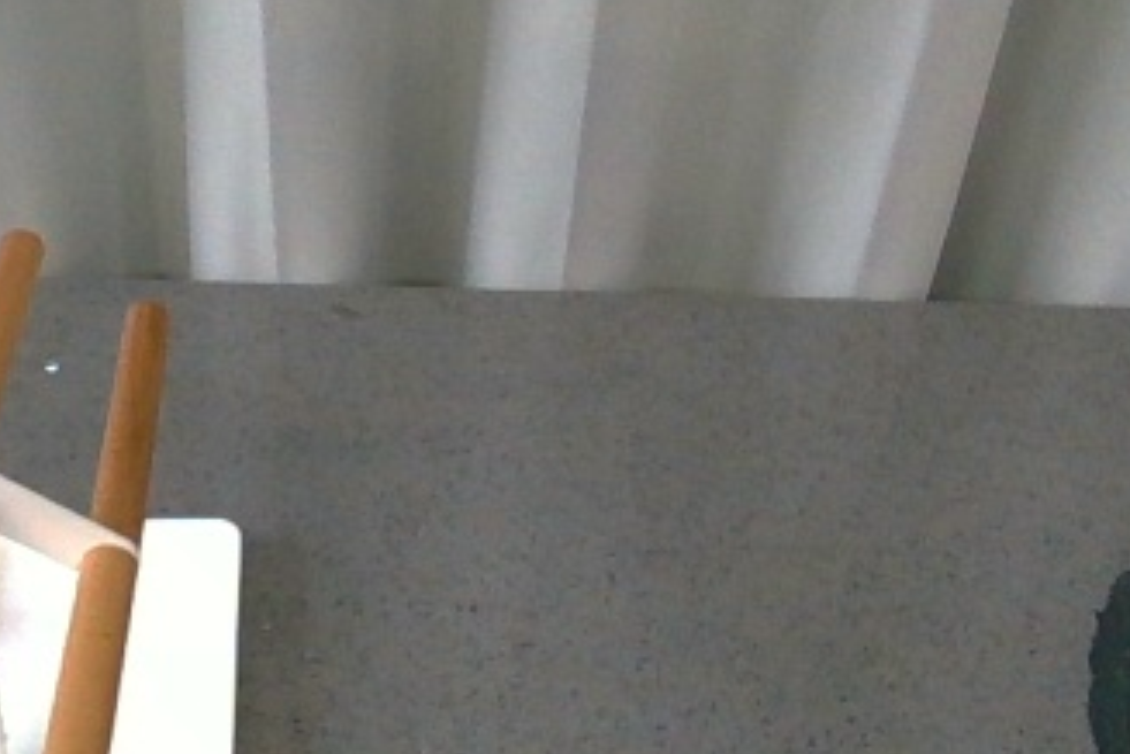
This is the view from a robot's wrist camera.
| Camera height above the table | 34 centimeters |
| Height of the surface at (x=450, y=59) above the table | 12 centimeters |
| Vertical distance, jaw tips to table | 27 centimeters |
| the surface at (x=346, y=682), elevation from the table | 0 centimeters |
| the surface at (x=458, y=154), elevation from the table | 7 centimeters |
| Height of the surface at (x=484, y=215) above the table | 4 centimeters |
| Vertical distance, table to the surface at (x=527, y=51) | 13 centimeters |
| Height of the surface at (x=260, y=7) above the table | 15 centimeters |
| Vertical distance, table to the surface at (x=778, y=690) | 0 centimeters |
